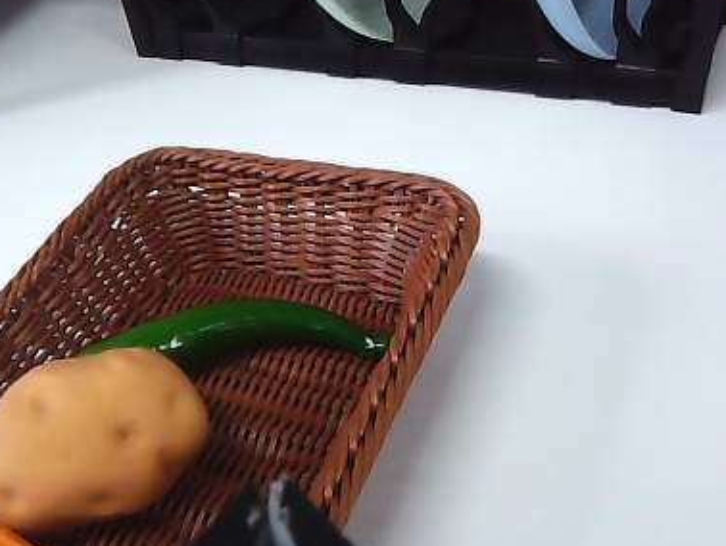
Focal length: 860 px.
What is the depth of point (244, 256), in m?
0.450
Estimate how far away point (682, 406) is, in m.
0.367
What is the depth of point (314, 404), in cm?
38.2
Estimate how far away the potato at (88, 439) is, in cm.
32.4
